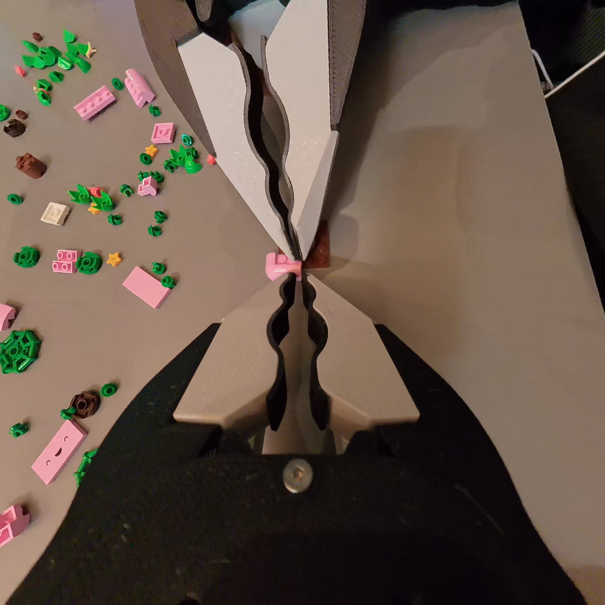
(1) Which of pixel [134, 56] or the reddish-brown plate seen at [322, 250] is the shorter distance from the camera?
Solution: The reddish-brown plate seen at [322, 250]
(2) Which of pixel [601, 294] or pixel [459, 600] is the shorter distance from the camera?
Solution: Pixel [459, 600]
(3) Which of pixel [89, 285] or pixel [285, 402] is the shorter distance from the camera?
Solution: Pixel [285, 402]
(4) Which of pixel [114, 36] or pixel [386, 472] is the shorter distance from the camera?
Solution: Pixel [386, 472]
(5) Measure the reddish-brown plate seen at [322, 250] to pixel [134, 56], straight line. No need to be exact.
Solution: 26 cm
